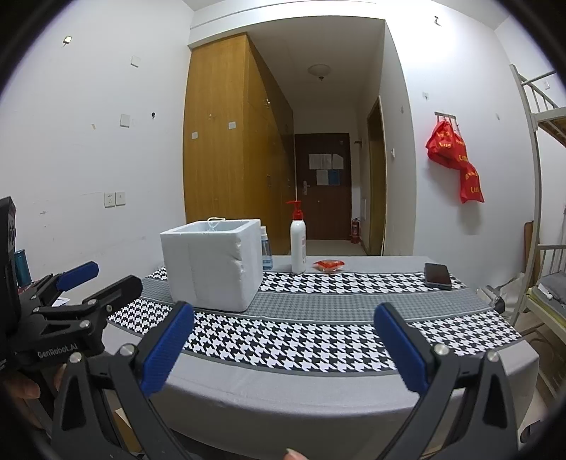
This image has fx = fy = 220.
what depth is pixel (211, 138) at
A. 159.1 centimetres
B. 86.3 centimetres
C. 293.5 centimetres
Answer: A
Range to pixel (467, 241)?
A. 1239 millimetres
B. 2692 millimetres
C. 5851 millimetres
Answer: A
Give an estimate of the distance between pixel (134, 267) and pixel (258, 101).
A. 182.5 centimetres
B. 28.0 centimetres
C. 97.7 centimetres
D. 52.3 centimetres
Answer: A
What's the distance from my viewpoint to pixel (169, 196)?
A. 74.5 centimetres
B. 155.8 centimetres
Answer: B
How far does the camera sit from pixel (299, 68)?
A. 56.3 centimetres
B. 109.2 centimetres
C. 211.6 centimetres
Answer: C
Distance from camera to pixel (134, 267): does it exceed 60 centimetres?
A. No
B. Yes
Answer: B
